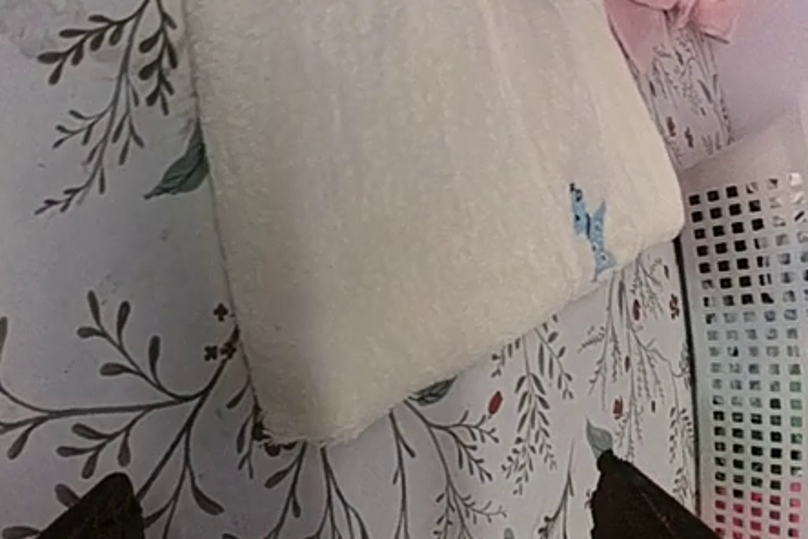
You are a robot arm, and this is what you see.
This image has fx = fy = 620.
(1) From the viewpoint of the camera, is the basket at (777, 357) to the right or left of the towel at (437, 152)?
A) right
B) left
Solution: A
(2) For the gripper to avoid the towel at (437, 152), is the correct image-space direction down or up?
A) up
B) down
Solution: B
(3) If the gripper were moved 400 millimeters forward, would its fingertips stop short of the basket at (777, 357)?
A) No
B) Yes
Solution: A
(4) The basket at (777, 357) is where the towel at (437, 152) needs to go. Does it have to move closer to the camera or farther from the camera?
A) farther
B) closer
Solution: A
